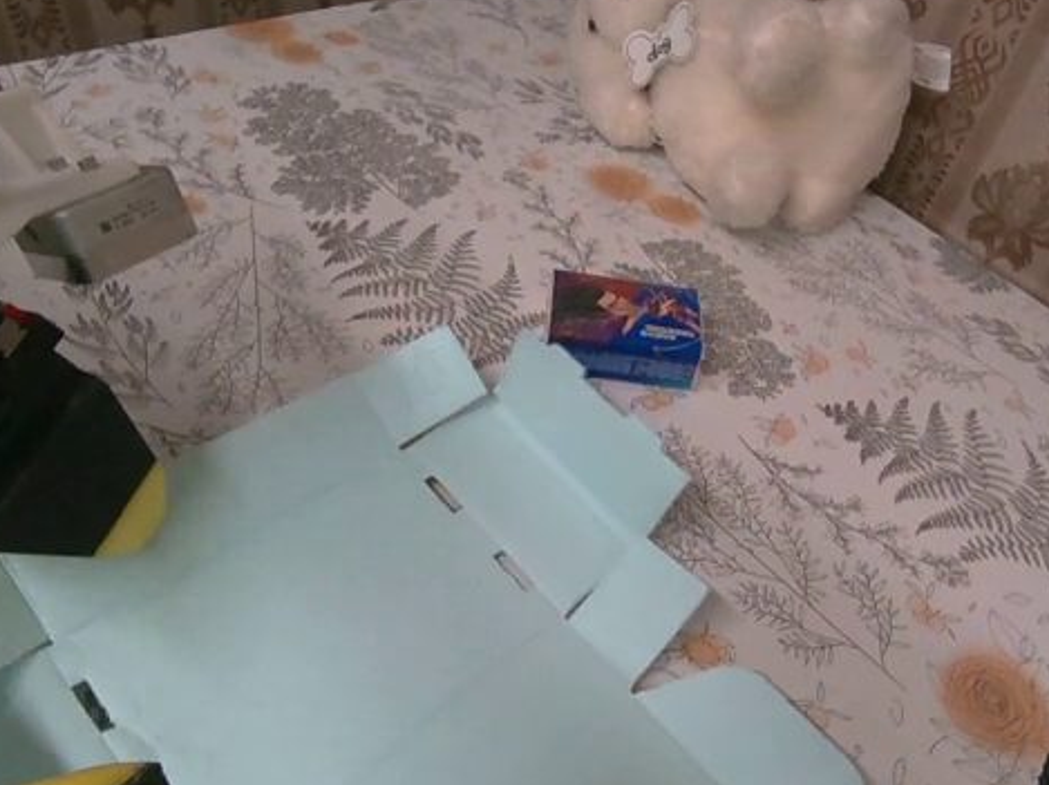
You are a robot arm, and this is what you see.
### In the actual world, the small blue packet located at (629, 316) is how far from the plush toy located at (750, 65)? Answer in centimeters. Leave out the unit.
15.1

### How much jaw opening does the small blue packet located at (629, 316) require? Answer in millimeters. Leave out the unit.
73

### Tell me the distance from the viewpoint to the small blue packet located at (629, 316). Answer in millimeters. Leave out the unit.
418

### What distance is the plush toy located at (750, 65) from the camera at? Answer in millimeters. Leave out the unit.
446

